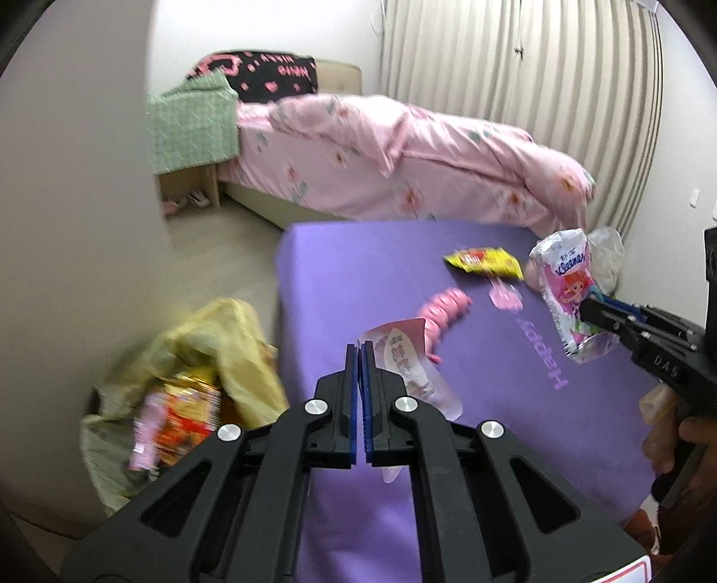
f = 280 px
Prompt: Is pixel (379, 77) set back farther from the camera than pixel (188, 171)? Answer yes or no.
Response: yes

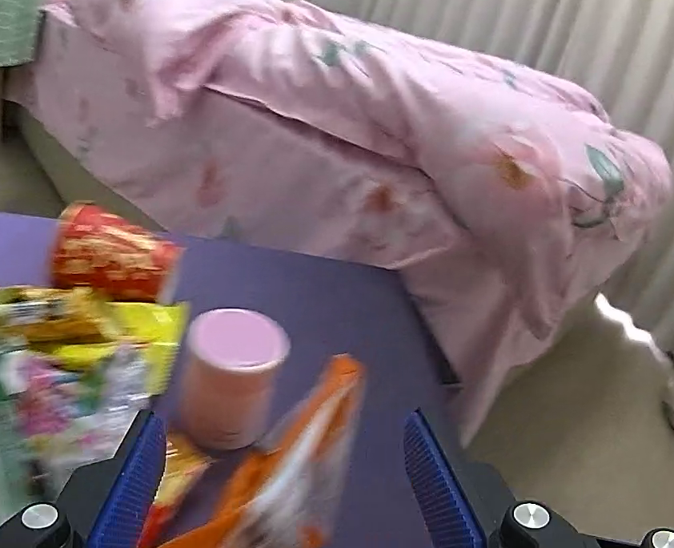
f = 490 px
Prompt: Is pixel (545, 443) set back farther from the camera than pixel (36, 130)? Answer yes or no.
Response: no

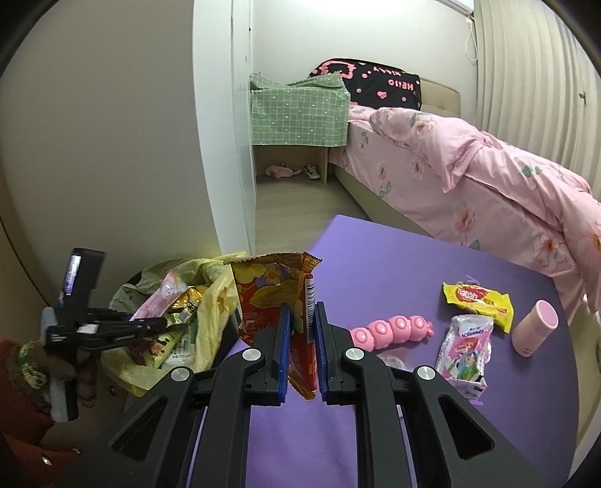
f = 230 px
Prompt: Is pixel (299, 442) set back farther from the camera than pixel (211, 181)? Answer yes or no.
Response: no

